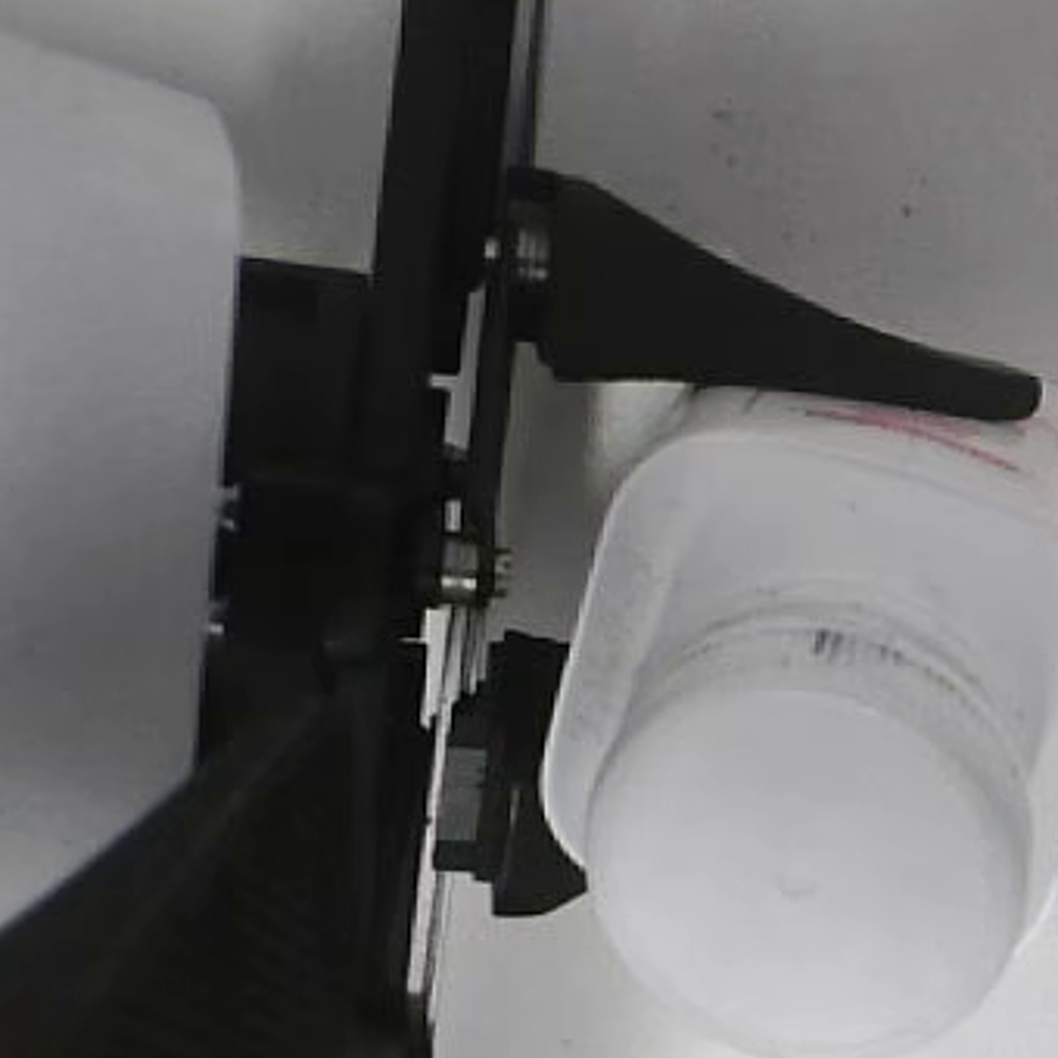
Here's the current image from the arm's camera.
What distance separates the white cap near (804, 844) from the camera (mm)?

131 millimeters

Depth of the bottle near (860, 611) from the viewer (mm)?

140 millimeters

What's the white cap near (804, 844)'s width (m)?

0.038 meters

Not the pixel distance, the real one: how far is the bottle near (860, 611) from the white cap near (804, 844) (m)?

0.022 meters

